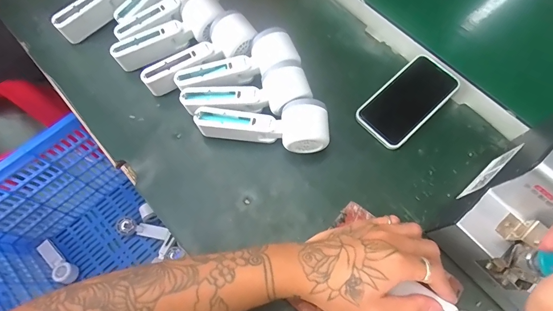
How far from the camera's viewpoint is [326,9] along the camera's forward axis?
53.3cm

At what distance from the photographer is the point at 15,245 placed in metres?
1.01

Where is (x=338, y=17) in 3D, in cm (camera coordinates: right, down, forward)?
(9.8, -21.8, 52.7)

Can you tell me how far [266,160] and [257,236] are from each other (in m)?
0.10

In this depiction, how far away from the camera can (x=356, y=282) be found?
0.29 m

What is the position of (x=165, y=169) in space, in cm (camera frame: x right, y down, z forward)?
(-14.8, 1.9, 44.6)

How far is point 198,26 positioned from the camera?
1.541 feet

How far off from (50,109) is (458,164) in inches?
53.69

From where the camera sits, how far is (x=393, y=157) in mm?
440

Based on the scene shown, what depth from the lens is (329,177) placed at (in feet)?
1.44

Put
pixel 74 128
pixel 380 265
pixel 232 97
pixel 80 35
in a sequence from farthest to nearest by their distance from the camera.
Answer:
pixel 74 128, pixel 80 35, pixel 232 97, pixel 380 265

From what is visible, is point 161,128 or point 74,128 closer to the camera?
point 161,128

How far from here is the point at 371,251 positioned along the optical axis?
0.30 metres

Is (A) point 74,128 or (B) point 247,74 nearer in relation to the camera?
(B) point 247,74

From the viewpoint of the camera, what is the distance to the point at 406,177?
0.43 meters

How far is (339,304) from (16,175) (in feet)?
2.87

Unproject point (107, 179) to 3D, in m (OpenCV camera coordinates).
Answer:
(-0.565, 0.080, 1.122)

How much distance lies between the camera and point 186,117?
45.3cm

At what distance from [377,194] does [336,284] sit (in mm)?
167

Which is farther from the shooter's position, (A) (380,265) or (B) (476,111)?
(B) (476,111)

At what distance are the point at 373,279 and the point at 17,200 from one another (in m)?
0.98

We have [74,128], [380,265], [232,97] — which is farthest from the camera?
[74,128]

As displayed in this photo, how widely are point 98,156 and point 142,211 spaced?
22.4cm
